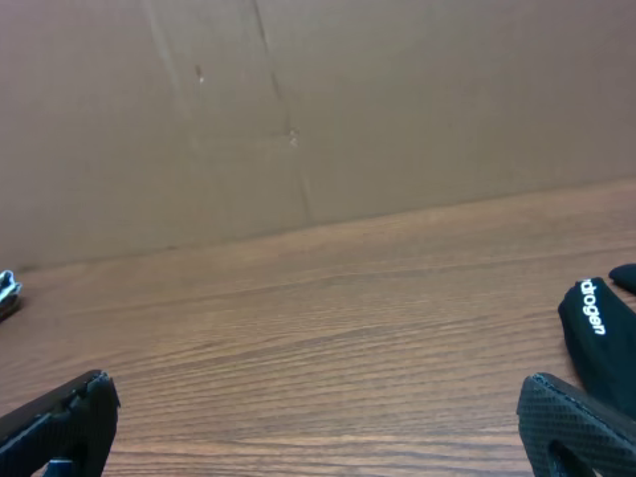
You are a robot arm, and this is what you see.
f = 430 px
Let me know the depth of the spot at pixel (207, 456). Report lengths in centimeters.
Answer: About 32.0 centimeters from the camera.
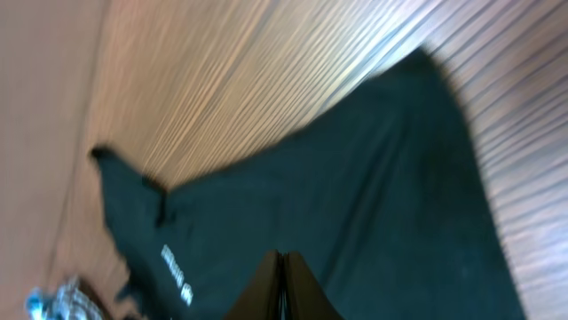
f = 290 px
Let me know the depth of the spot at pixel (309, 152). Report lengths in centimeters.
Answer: About 25.5 centimeters from the camera.
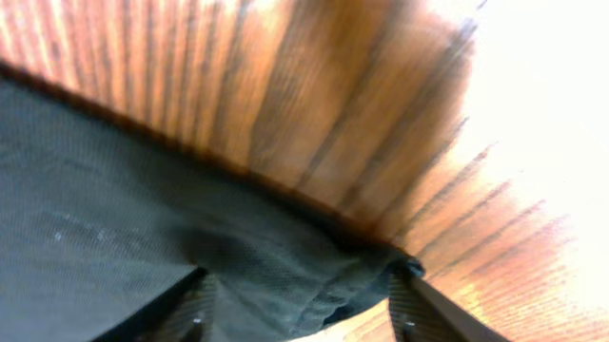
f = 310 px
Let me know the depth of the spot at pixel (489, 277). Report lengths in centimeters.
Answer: About 10.0 centimeters from the camera.
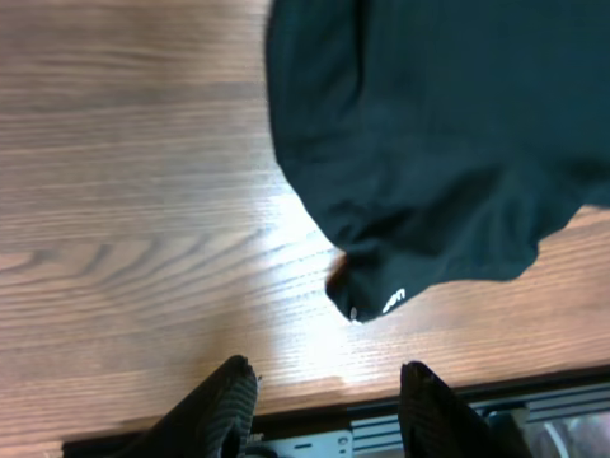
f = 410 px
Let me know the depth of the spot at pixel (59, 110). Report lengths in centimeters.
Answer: About 21.1 centimeters from the camera.
